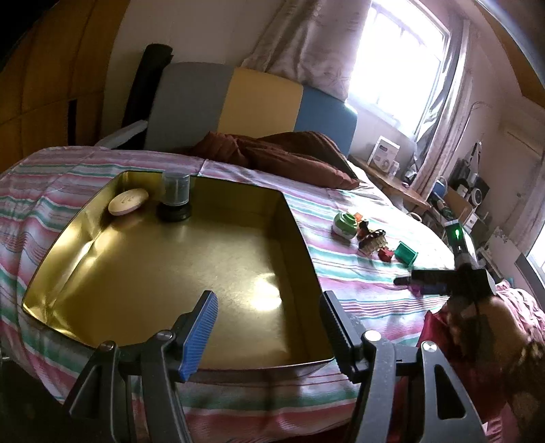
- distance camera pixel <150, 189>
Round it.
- About 30 centimeters.
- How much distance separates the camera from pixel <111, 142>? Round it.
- About 55 centimeters.
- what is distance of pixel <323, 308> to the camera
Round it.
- About 11 centimeters.
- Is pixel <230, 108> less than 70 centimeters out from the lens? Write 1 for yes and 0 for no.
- 0
